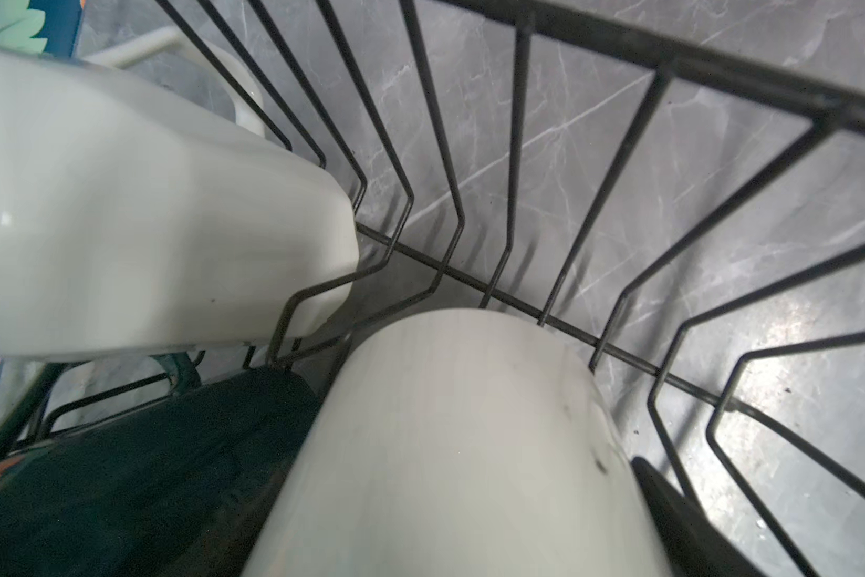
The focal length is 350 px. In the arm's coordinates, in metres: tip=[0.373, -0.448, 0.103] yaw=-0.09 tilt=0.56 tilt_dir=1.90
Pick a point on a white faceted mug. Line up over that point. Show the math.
White faceted mug: pixel (146, 204)
Going straight down, the gripper lands at: (506, 392)
Gap right in the image ≈ -0.081 m
Gap up in the image ≈ 0.069 m
Image right, in the arm's axes = (cos(yaw), sin(yaw)) = (cos(-0.09), sin(-0.09)) = (0.996, -0.090)
Image up, in the arm's axes = (-sin(yaw), cos(yaw)) = (0.090, 0.996)
Move = gap right · image right + gap up · image up = -0.081 · (0.996, -0.090) + 0.069 · (0.090, 0.996) = (-0.074, 0.076) m
Target = tip + move = (0.373, -0.448) + (-0.074, 0.076) = (0.299, -0.372) m
Length of the move = √((-0.074)² + 0.076²) = 0.106 m
Already lined up (within 0.02 m)? 0.106 ≥ 0.02, so no
